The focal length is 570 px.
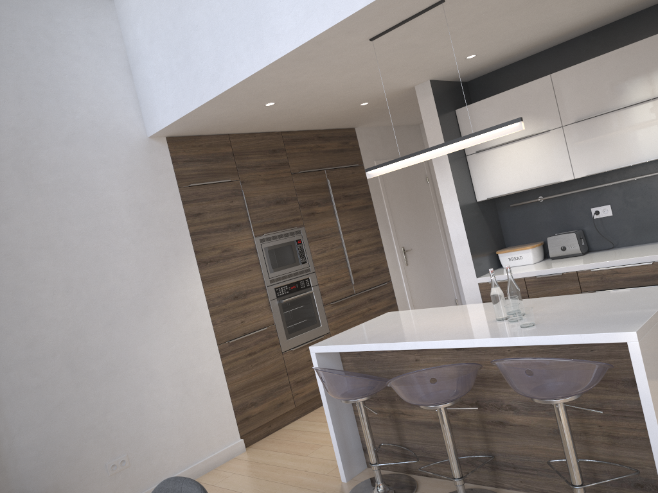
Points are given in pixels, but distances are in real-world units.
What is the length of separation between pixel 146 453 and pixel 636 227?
12.8 feet

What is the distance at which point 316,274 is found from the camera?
5.24 m

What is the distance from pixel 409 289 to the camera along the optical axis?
6164mm

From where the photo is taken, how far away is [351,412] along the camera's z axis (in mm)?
3551

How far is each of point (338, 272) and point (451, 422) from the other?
2.55m

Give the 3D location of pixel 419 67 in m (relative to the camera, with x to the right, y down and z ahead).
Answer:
(0.66, -1.30, 4.13)

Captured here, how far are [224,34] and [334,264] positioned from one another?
2.55m

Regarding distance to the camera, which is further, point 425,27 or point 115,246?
point 115,246

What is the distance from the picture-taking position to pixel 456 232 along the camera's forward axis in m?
4.68

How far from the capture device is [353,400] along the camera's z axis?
10.1ft

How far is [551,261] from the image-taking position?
4.56 metres

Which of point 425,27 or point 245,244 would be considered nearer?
point 425,27

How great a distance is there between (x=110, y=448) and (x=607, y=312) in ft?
10.1

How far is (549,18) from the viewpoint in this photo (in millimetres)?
3684

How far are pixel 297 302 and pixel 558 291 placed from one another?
7767mm

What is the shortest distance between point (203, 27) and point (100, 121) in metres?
1.05

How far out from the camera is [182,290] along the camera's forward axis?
167 inches

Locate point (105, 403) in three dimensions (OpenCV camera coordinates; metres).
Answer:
(-1.46, 1.03, 3.73)

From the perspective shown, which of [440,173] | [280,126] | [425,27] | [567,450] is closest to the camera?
[567,450]

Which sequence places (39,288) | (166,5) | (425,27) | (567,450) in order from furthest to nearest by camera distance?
(166,5) > (39,288) > (425,27) > (567,450)

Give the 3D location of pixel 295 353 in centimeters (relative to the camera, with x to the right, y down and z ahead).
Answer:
(-29, 92, 493)

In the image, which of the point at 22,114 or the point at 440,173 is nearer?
the point at 22,114

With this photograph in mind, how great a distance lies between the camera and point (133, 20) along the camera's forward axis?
4090mm
